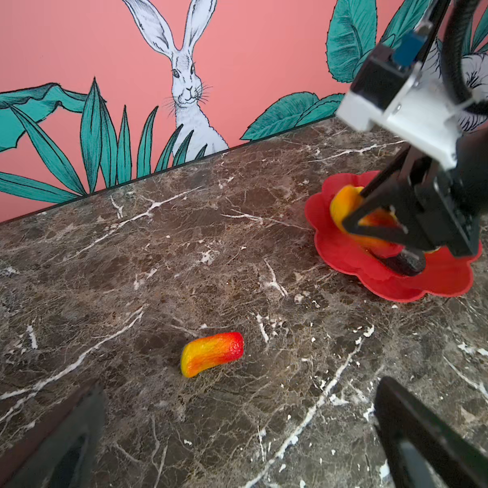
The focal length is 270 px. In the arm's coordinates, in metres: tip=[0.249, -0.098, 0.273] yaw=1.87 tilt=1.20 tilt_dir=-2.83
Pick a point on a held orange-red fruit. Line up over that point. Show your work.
Held orange-red fruit: at (346, 200)
Going straight down, the gripper lands at: (246, 466)
Gap right in the image ≈ 0.119 m
Gap up in the image ≈ 0.207 m
Image right, in the arm's axes = (cos(yaw), sin(yaw)) = (cos(1.87), sin(1.87)) = (-0.295, 0.956)
Image up, in the arm's axes = (-sin(yaw), cos(yaw)) = (-0.956, -0.295)
Move = gap right × image right + gap up × image up = 0.119 × (-0.295, 0.956) + 0.207 × (-0.956, -0.295) = (-0.233, 0.053) m
New position = tip + move = (0.249, -0.098) + (-0.233, 0.053) = (0.016, -0.045) m
Length of the move = √((-0.233)² + 0.053²) = 0.239 m
Lined up before moving (within 0.02 m)? 0.239 ≥ 0.02, so no
